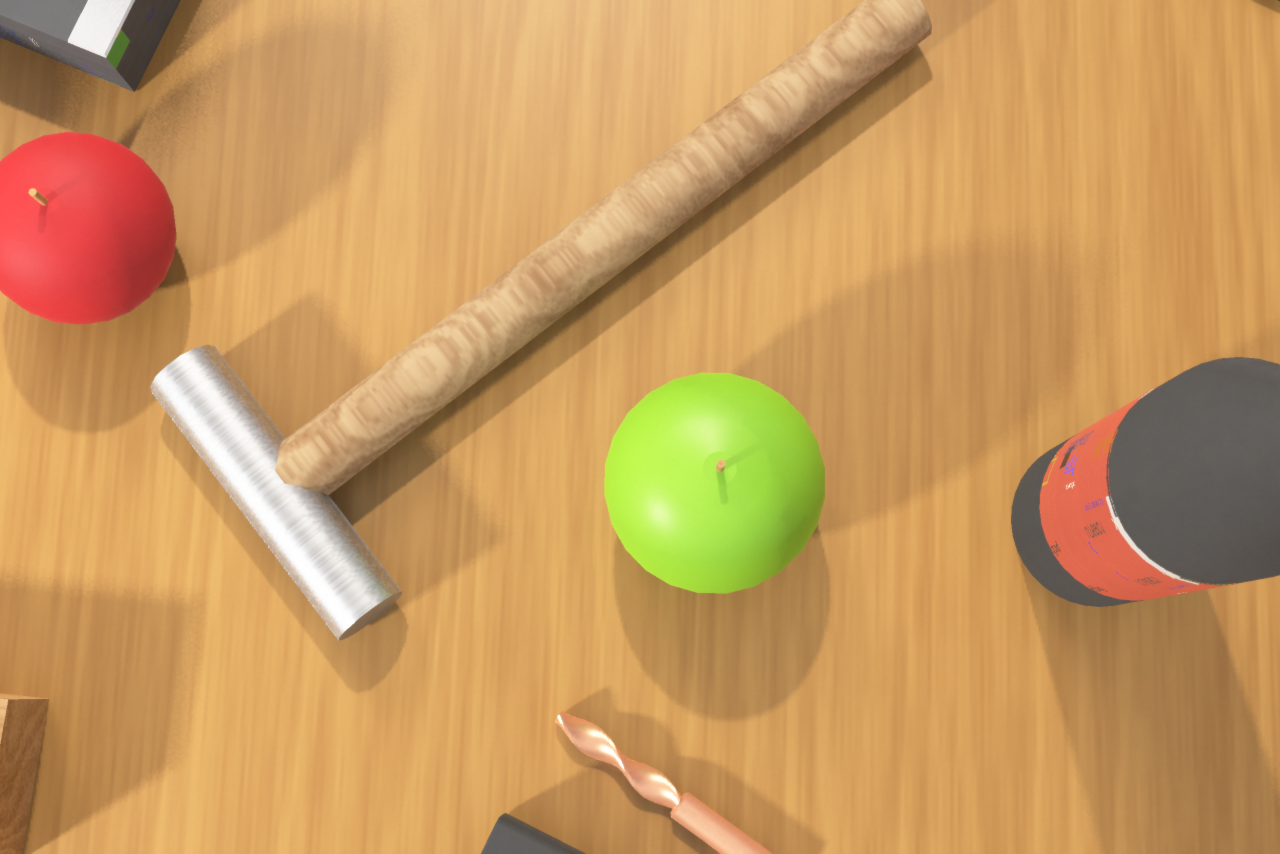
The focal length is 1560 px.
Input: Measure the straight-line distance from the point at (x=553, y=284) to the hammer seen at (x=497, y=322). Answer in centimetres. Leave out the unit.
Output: 2.4
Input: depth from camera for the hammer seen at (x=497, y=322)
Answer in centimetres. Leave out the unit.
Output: 53.8
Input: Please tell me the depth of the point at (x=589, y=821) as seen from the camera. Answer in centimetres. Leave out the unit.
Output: 53.5
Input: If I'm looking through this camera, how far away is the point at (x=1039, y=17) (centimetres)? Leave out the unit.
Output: 58.5
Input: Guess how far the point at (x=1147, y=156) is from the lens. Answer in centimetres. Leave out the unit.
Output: 57.6
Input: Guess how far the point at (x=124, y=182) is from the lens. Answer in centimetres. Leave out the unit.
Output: 51.9
